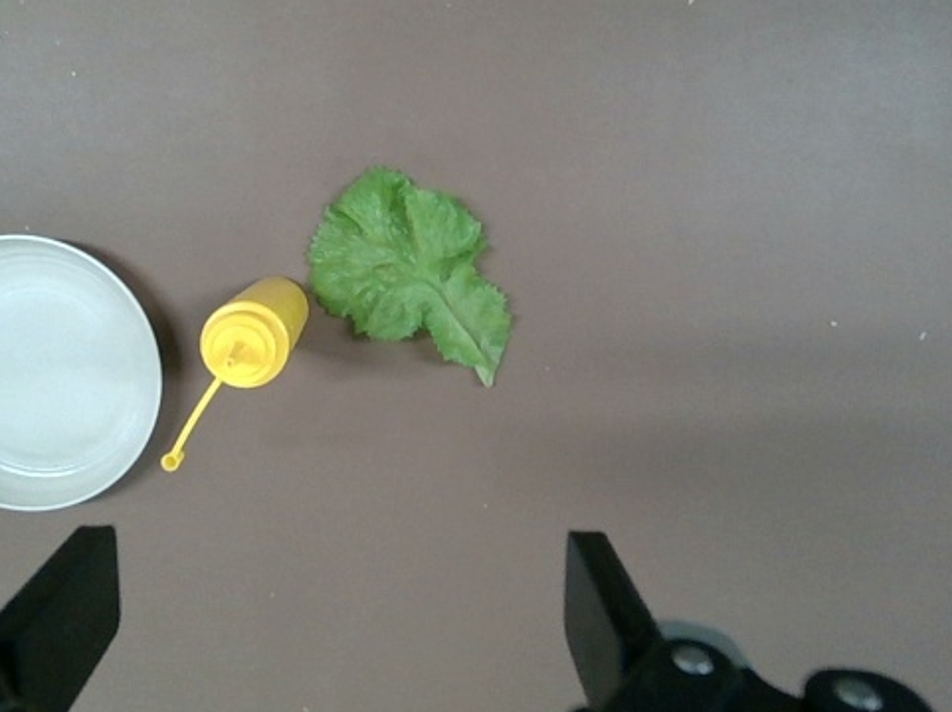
Could you say which is larger in real life, the plate at 22,356 or the leaf at 396,248?
Answer:
The plate.
For the leaf at 396,248 to end up at the plate at 22,356, does it shift right or left?
Answer:
Left.
On screen, is the plate at 22,356 positioned down or up compared with the leaf at 396,248?
Answer:
Down.
